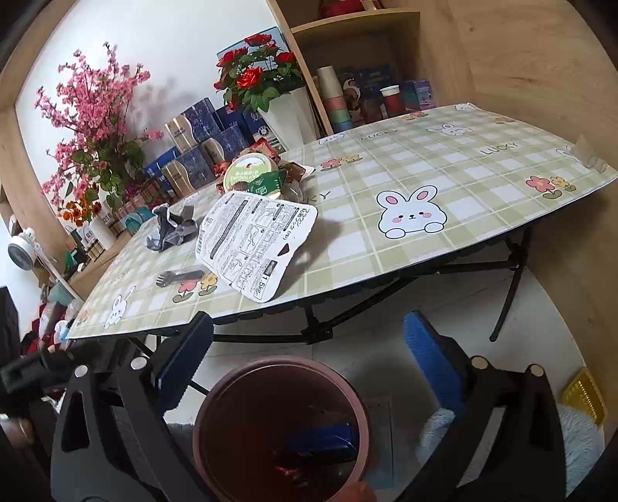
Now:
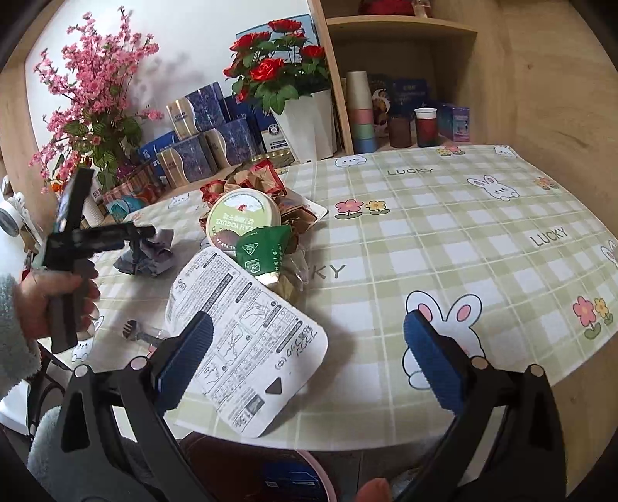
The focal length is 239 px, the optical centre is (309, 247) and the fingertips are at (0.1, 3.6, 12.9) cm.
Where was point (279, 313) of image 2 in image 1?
[283, 209]
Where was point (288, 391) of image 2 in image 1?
[294, 247]
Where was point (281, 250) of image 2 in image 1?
[280, 179]
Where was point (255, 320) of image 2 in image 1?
[266, 218]
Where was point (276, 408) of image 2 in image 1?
[286, 262]
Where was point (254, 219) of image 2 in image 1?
[258, 170]
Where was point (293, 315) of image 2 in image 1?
[292, 206]
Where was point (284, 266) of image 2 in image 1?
[284, 191]
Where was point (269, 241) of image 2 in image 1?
[271, 176]
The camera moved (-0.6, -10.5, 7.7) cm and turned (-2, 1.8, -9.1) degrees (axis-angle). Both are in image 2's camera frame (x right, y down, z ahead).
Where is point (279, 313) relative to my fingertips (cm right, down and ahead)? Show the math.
In image 1: (283, 209)
Lens distortion: small
With the camera's turn undone = (283, 209) rotated by (2, -1.8, 9.1) degrees = (282, 196)
Shift in y = 196 - 313 = -117 px
Pixels from centre = 196 - 247 = -51 px
Depth = (focal length * move down - pixels from centre * move ahead) / shift = (239 * (-10.5) - (-51) * 7.7) / (-117) = (-2509.5 - (-392.7)) / (-117) = -2116.8 / (-117) = 18.1 cm
Right of the camera: about -2.4 cm
Down from the camera: about 5.1 cm
Offset = (right, down, depth) - fingertips = (-2.4, 5.1, 18.1) - (0.1, 3.6, 12.9) = (-2.5, 1.5, 5.2) cm
Is that point where the fingertips would close? no
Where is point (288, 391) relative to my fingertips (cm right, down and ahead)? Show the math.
In image 1: (294, 247)
Lens distortion: too large to triangulate
Depth by eye: about 13.7 cm
Right of the camera: about -1.4 cm
Down from the camera: about 9.6 cm
Offset = (right, down, depth) - fingertips = (-1.4, 9.6, 13.7) - (0.1, 3.6, 12.9) = (-1.5, 6.0, 0.8) cm
Is that point where the fingertips would close? no
